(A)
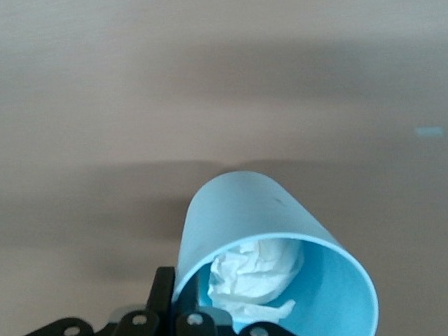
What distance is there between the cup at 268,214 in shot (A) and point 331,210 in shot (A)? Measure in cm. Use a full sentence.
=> The real-world distance between the cup at 268,214 in shot (A) and point 331,210 in shot (A) is approximately 11 cm.
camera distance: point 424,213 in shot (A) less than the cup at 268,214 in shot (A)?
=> no
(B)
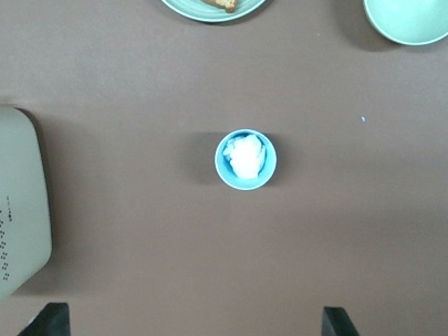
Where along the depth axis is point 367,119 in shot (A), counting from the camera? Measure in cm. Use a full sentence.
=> The range from the camera to point 367,119 in shot (A) is 23 cm.
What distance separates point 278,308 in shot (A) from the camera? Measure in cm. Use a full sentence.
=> Looking through the camera, point 278,308 in shot (A) is about 18 cm away.
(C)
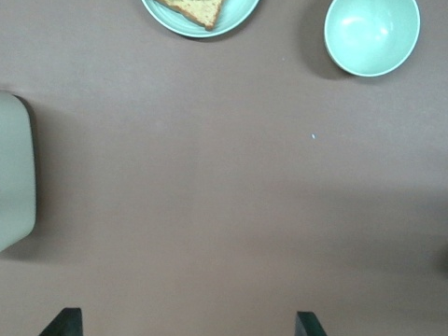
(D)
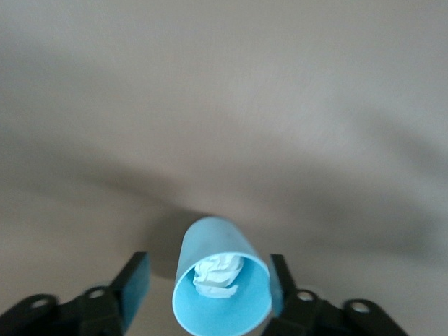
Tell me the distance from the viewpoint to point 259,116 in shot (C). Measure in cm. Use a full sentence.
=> Point 259,116 in shot (C) sits 61 cm from the camera.
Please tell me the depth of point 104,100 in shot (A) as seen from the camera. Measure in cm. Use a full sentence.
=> The estimated depth of point 104,100 in shot (A) from the camera is 21 cm.
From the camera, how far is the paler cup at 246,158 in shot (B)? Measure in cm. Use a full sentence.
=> The distance from the camera to the paler cup at 246,158 in shot (B) is 59 cm.
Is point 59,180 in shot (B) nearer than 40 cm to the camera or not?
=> no
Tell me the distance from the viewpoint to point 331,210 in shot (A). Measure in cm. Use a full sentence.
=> Point 331,210 in shot (A) is at a depth of 25 cm.
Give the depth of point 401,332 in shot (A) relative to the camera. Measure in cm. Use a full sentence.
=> The z-distance from the camera to point 401,332 in shot (A) is 29 cm.
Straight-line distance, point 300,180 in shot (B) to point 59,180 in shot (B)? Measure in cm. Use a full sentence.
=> The Euclidean distance from point 300,180 in shot (B) to point 59,180 in shot (B) measures 36 cm.
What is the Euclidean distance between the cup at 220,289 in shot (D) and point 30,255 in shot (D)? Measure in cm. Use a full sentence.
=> The distance of the cup at 220,289 in shot (D) from point 30,255 in shot (D) is about 18 cm.
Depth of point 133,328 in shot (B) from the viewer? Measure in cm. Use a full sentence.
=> Relative to the camera, point 133,328 in shot (B) sits at a depth of 67 cm.
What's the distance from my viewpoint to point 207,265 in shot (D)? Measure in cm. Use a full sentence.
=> The distance between the lens and point 207,265 in shot (D) is 22 cm.
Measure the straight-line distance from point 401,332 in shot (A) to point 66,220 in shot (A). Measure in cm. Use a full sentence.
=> Measured point to point, point 401,332 in shot (A) and point 66,220 in shot (A) are 25 cm apart.
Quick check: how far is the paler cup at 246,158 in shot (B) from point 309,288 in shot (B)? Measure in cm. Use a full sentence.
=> From the paler cup at 246,158 in shot (B) to point 309,288 in shot (B) it is 23 cm.
